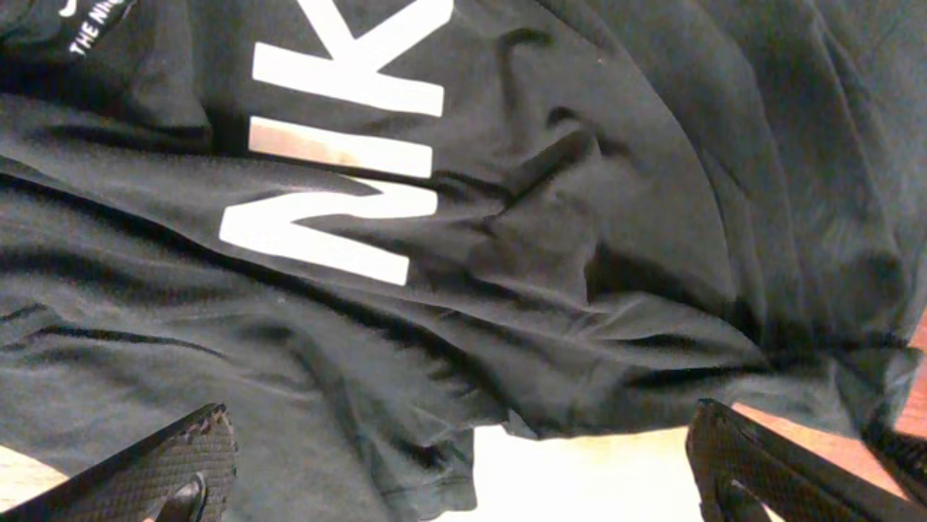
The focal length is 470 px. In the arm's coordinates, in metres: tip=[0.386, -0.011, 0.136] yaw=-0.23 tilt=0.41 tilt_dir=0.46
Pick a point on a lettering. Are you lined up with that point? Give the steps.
Lettering: pixel (325, 145)
Going straight down, the gripper lands at: (368, 273)
Offset right in the picture ≈ -0.018 m
Offset up in the picture ≈ 0.061 m
Picture right, in the arm's axes = (cos(yaw), sin(yaw)) = (cos(-0.23), sin(-0.23)) = (0.974, -0.228)
Picture up, in the arm's axes = (-sin(yaw), cos(yaw)) = (0.228, 0.974)
Move = offset right · picture right + offset up · picture up = -0.018 · (0.974, -0.228) + 0.061 · (0.228, 0.974) = (-0.004, 0.064) m
New position = tip + move = (0.386, -0.011) + (-0.004, 0.064) = (0.382, 0.053) m
Length of the move = √((-0.004)² + 0.064²) = 0.064 m
Lined up (within 0.02 m)? 0.064 ≥ 0.02, so no
